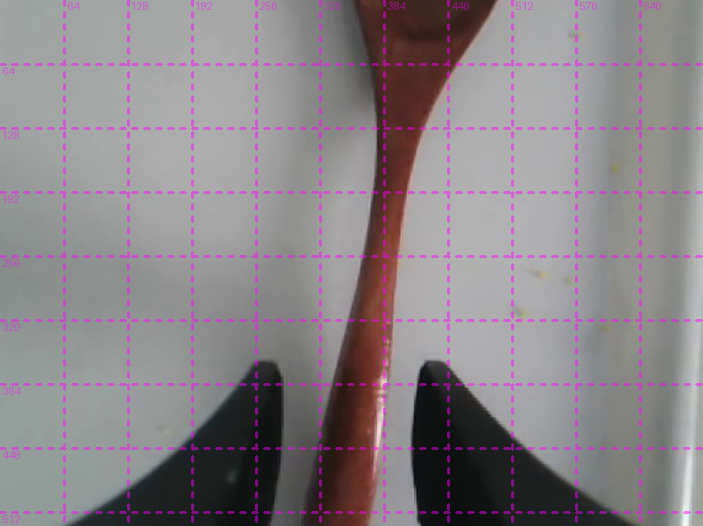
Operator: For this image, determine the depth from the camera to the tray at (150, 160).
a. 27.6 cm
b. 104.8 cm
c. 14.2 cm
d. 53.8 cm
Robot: c
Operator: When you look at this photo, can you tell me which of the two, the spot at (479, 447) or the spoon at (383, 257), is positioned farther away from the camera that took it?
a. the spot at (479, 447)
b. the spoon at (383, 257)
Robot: b
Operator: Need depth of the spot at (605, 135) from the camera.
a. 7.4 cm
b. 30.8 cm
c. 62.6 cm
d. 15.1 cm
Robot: d
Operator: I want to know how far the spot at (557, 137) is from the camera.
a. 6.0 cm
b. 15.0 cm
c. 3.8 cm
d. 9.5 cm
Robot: b
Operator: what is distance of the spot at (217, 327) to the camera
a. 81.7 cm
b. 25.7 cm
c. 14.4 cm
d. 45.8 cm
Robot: c
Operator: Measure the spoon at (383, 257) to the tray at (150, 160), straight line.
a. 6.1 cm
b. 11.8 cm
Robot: a
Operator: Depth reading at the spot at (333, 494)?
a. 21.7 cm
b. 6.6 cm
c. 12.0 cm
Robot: c
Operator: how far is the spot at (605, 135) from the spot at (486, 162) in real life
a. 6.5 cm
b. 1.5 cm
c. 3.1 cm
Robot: c
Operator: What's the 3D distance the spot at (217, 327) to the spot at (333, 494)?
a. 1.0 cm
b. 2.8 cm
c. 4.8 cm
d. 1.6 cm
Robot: c
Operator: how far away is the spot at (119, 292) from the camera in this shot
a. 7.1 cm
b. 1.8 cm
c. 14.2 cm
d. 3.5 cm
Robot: c
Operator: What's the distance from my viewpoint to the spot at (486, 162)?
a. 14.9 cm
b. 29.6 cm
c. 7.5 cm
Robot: a
